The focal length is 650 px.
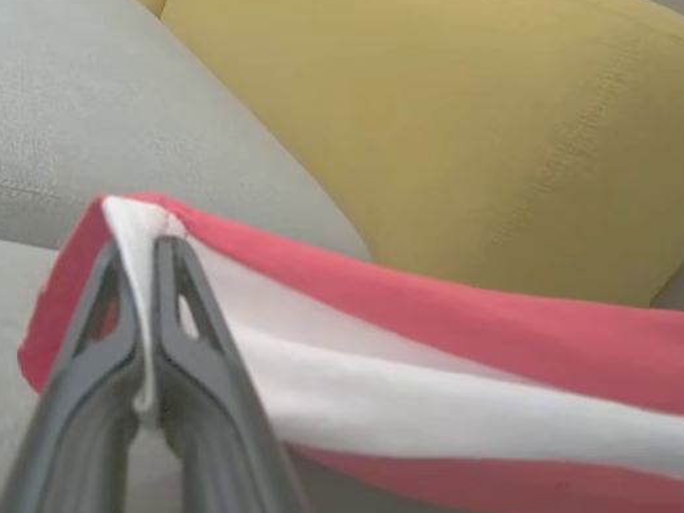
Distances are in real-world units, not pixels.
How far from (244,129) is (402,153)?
0.201 metres

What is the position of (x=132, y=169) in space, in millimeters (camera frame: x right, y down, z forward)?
(-184, -78, 558)

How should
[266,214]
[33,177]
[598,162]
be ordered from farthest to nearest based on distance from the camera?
[598,162] → [266,214] → [33,177]

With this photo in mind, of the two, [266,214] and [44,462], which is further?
[266,214]

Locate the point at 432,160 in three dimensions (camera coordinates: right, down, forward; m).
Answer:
(0.098, -0.109, 0.778)

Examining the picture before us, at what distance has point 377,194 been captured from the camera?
2.702 feet

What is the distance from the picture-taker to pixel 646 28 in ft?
2.280

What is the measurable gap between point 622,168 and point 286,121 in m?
0.450

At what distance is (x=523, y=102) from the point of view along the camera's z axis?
28.10 inches

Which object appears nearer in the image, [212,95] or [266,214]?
[266,214]

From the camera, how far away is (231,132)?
2.569 feet

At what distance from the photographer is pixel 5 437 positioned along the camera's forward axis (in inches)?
8.68

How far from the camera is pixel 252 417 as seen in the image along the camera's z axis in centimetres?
7.4

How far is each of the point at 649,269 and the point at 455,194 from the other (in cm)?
24.6

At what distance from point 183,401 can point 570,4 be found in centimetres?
75.4

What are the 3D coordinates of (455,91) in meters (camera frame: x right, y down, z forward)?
(0.122, -0.185, 0.773)

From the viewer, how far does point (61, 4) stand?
0.890 m

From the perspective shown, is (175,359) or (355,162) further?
(355,162)

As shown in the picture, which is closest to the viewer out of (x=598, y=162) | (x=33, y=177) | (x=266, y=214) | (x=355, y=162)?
(x=33, y=177)

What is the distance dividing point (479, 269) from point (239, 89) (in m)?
0.571

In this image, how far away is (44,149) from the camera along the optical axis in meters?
0.503

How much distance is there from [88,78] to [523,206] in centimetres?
47.1

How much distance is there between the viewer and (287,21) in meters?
1.051
